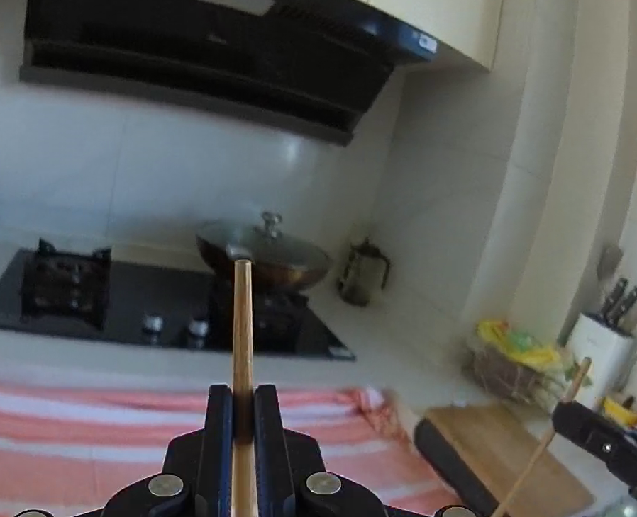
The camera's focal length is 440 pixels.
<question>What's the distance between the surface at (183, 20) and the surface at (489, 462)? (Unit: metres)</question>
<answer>1.033 m.</answer>
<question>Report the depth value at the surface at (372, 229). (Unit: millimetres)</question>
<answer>1358 mm.</answer>
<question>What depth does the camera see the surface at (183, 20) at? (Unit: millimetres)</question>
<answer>821 mm.</answer>
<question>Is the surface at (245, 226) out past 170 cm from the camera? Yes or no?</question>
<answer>No.</answer>
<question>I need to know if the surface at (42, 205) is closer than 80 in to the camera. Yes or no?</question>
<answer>Yes.</answer>
